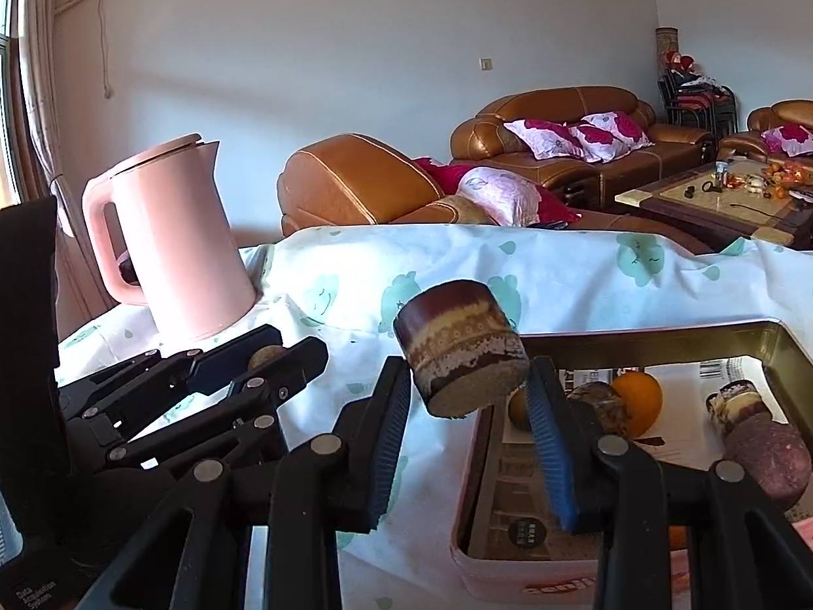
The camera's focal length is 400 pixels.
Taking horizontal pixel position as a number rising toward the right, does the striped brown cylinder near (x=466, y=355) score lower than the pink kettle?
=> No.
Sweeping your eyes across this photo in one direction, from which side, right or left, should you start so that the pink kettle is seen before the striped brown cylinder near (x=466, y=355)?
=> Left.
